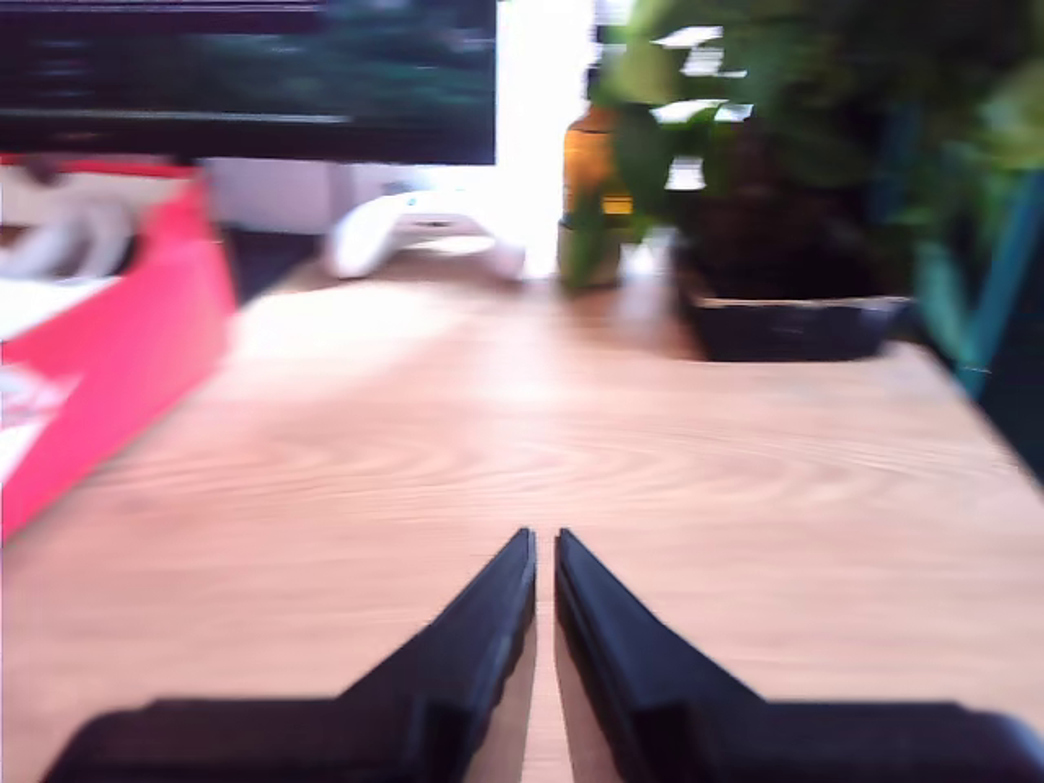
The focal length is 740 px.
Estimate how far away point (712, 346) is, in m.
0.451
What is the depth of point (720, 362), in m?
0.454
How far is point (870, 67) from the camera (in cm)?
37.7
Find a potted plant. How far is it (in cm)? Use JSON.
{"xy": [813, 211], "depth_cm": 48.3}
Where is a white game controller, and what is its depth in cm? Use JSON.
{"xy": [385, 224], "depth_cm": 57.8}
